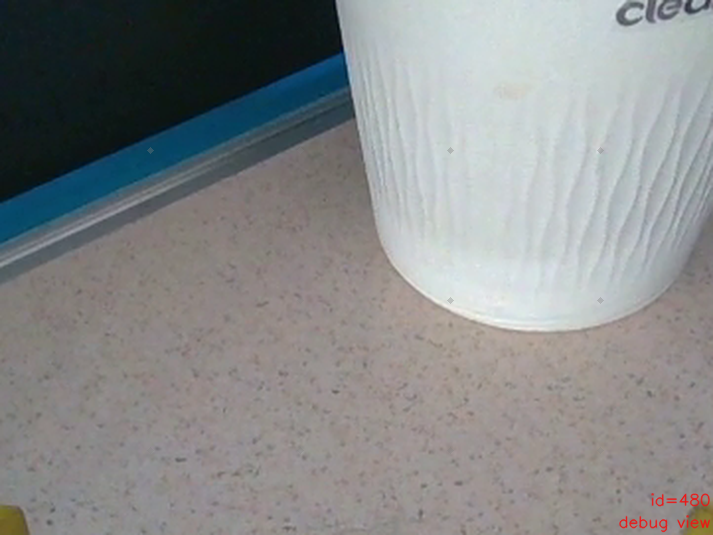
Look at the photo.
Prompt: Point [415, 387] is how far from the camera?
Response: 46.2 cm

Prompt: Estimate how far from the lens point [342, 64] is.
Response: 71.5 cm

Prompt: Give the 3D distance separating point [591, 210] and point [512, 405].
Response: 12.5 cm

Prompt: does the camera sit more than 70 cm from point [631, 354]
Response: nope

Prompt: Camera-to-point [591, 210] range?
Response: 39.4 cm

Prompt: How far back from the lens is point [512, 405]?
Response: 44.9 cm

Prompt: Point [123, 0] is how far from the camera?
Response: 57.7 cm

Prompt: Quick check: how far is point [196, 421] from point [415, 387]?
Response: 13.1 cm

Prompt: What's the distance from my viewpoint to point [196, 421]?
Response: 45.8 cm

